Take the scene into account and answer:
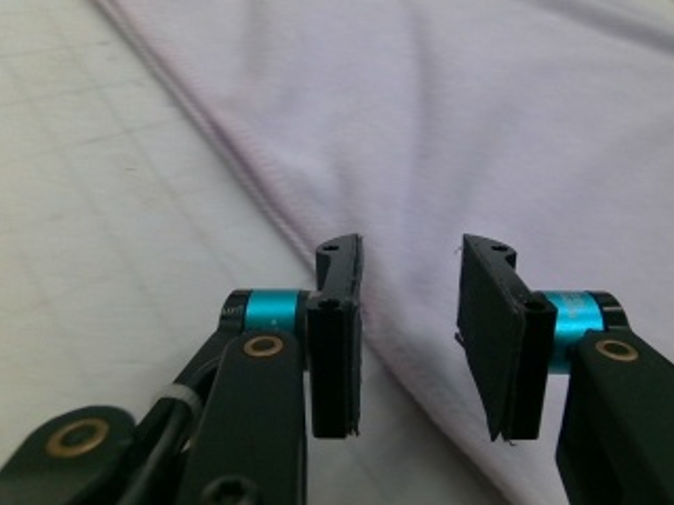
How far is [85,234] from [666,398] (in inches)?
5.07

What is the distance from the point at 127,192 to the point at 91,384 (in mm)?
56

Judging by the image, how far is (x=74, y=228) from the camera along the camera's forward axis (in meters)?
0.12

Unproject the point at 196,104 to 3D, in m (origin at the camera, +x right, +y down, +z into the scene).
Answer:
(-0.048, -0.051, 0.160)

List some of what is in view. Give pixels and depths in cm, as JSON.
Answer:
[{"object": "towel", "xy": [571, 135], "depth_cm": 20.3}]

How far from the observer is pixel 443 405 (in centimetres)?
10.1

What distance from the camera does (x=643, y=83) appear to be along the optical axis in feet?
0.85

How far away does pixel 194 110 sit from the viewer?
0.16 metres

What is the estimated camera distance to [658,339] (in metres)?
0.14

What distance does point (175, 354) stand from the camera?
4.28 inches

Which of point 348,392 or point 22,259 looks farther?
point 22,259

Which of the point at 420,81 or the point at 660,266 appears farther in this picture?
the point at 420,81

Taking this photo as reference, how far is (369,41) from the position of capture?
208 mm

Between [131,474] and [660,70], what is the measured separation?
1.165 ft

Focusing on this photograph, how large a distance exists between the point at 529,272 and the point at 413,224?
0.04 metres

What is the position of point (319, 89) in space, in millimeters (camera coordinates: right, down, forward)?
(-7, -65, 180)

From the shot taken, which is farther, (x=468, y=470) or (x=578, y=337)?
(x=468, y=470)

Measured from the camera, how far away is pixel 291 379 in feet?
0.21
